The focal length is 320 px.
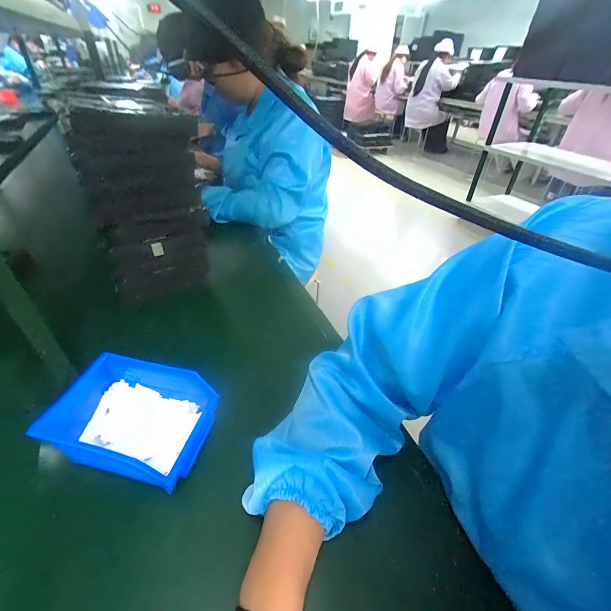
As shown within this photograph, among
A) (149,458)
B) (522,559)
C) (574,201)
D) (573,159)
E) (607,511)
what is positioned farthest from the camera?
(573,159)

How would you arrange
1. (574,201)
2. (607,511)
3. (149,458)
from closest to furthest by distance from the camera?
(607,511) → (574,201) → (149,458)

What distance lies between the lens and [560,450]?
0.203 metres

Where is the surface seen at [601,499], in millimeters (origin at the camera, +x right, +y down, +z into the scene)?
(172, 113, 187)

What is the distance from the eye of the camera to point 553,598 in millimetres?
215

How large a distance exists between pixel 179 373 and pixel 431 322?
27.3 centimetres

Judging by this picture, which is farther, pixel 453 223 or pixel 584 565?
pixel 453 223

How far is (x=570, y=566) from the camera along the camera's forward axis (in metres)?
0.204

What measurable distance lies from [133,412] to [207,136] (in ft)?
4.650

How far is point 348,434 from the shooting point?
307 millimetres

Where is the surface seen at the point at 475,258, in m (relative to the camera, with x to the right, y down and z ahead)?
(0.134, -0.037, 0.254)

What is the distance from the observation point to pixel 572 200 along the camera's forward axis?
0.210 m

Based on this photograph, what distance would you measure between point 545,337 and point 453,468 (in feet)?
0.535

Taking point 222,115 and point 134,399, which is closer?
point 134,399

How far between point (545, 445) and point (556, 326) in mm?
79

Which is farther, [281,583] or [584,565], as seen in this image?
[281,583]

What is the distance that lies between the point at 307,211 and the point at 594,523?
0.854 m

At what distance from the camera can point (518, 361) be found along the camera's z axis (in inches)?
8.41

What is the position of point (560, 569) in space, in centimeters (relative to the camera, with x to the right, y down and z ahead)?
(16.6, 17.2, 21.0)

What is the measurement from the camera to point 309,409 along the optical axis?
1.090 ft

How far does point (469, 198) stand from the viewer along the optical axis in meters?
2.367

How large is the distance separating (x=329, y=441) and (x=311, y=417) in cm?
3.0

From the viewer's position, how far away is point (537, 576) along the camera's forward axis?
224 millimetres
